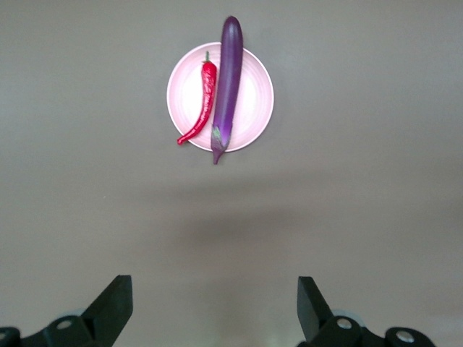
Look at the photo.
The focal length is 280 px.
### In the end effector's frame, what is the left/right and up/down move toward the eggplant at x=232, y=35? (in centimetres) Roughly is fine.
Move 1 centimetre right and 27 centimetres up.

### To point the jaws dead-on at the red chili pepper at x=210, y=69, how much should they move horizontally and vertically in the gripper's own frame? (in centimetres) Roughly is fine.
Move 3 centimetres left and 23 centimetres up.

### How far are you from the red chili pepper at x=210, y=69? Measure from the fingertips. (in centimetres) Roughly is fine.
Close to 43 centimetres.

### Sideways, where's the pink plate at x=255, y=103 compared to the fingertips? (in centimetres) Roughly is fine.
For the pink plate at x=255, y=103: 5 centimetres right.

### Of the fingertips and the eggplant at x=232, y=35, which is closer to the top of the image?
The eggplant at x=232, y=35 is nearer the top of the image than the fingertips.

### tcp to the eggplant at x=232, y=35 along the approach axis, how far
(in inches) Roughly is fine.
Estimated 13 inches.

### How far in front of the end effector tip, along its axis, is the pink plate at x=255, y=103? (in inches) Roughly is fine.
The pink plate at x=255, y=103 is 15 inches ahead.

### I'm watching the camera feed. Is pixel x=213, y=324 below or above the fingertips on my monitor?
In the shot, pixel x=213, y=324 is below the fingertips.

